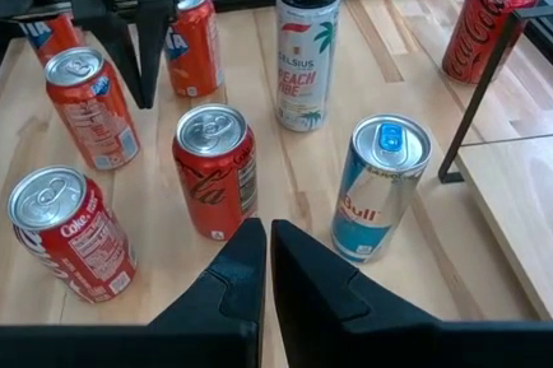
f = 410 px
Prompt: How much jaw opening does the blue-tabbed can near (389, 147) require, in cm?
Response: 5

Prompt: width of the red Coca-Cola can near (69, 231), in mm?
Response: 59

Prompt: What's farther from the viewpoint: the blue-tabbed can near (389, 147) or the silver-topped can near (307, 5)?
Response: silver-topped can

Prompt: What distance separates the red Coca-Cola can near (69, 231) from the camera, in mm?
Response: 277

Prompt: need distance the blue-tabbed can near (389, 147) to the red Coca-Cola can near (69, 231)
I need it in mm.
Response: 221

